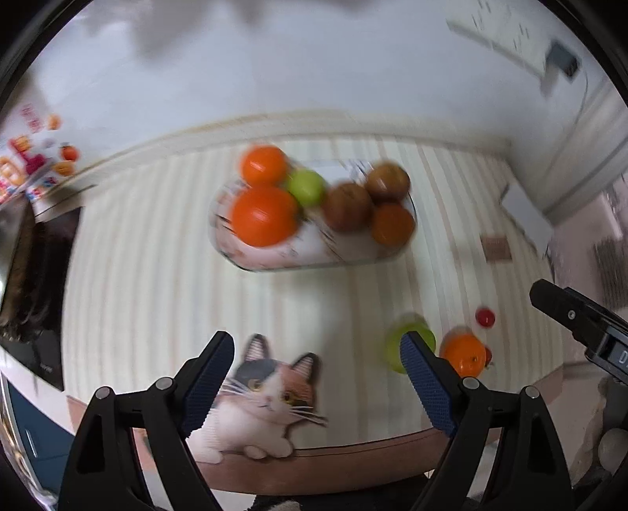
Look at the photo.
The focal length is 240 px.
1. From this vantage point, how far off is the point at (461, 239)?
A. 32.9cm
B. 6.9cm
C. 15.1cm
A.
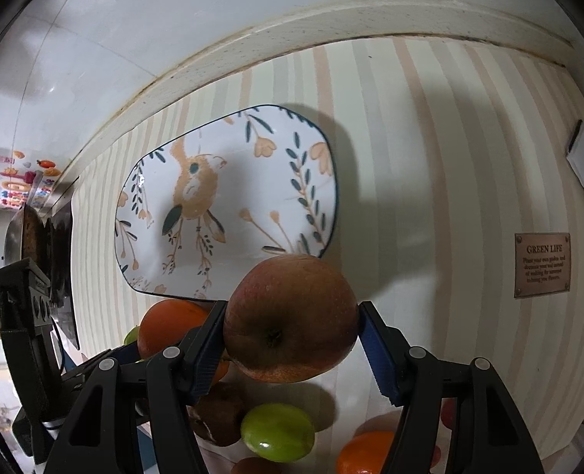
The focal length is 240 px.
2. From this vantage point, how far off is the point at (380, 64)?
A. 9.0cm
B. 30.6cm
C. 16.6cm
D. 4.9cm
C.
